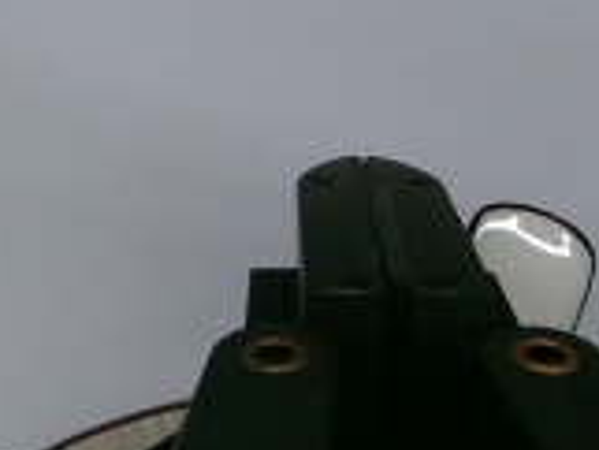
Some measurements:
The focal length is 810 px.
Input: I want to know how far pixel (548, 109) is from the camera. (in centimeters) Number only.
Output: 23.0
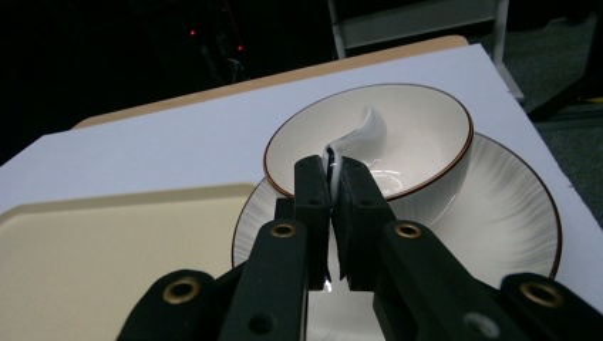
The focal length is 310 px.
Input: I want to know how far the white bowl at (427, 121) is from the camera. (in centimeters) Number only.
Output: 19.6
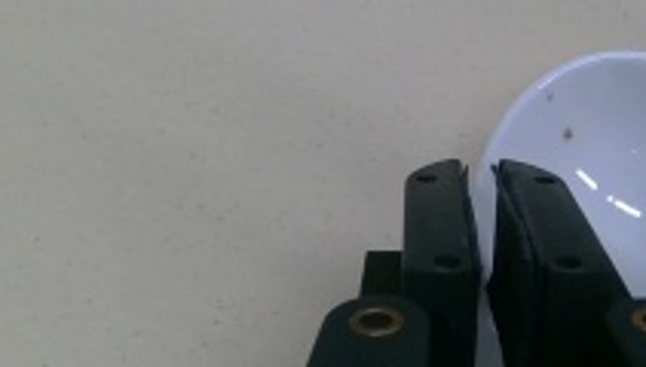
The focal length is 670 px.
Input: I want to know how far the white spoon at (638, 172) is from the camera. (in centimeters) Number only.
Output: 10.6
